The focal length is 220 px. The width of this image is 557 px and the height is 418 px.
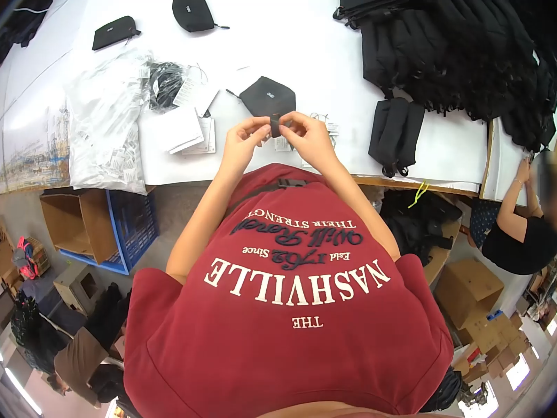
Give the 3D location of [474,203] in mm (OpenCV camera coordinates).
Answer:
(1065, -37, 797)

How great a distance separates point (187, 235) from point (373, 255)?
0.295 m

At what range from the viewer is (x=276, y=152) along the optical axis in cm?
53.9

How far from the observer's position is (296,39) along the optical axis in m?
0.430

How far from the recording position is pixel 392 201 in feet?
3.104

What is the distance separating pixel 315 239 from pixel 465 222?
1.156 m

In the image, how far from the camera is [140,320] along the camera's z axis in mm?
180

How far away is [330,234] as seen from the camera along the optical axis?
0.772 feet

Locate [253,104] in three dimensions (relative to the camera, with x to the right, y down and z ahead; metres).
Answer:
(-0.053, -0.231, 0.435)

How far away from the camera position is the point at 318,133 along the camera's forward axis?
33.0 cm

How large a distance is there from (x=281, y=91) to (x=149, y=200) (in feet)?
4.570

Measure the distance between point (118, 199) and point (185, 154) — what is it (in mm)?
775

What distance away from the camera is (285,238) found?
0.754 ft

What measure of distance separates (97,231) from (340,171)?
1197mm

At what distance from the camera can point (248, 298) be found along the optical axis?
0.564 feet

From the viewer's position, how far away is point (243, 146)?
1.108 ft

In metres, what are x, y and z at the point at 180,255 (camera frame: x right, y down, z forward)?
(-0.175, 0.084, 0.350)

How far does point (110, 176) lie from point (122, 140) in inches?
4.61
